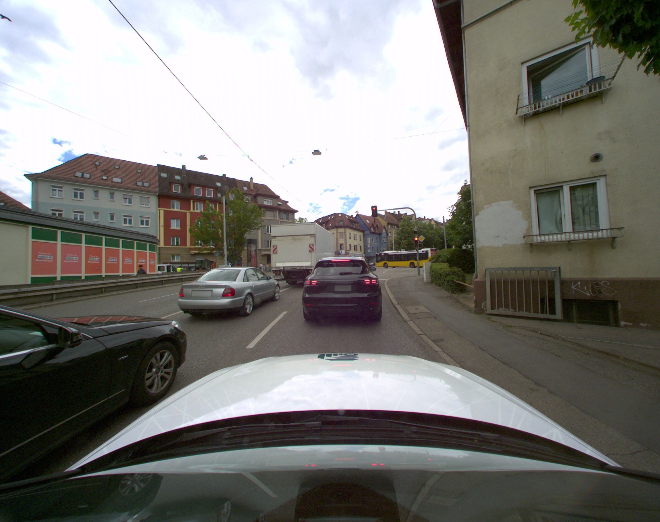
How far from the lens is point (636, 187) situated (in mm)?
4848

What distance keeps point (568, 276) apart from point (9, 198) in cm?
6924

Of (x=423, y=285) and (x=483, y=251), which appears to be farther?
(x=423, y=285)

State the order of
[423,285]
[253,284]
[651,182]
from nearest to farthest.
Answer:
[651,182]
[253,284]
[423,285]

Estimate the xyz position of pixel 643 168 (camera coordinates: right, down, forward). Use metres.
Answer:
(6.00, -1.74, 4.79)

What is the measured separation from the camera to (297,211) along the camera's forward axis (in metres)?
58.8

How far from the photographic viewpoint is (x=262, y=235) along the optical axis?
53.2 m

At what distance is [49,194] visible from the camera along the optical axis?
3525 cm

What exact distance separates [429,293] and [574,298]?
431cm

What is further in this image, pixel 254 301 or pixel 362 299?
pixel 254 301

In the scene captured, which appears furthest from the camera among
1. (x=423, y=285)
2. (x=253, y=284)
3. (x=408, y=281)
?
(x=408, y=281)

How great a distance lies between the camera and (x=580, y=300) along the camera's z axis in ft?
17.6

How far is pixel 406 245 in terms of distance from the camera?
207ft

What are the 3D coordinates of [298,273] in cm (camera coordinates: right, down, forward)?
(-206, 76, 1400)

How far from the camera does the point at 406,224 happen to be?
211 feet

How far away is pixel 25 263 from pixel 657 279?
20.4 meters

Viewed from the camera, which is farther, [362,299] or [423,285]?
[423,285]

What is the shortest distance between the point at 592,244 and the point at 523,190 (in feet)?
5.67

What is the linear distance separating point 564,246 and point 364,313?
15.1 feet

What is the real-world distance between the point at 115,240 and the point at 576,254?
2123 centimetres

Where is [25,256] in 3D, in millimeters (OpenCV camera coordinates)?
(-13458, -145, 10750)

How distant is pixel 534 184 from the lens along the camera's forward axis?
5716mm

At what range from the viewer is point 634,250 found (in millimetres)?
4831
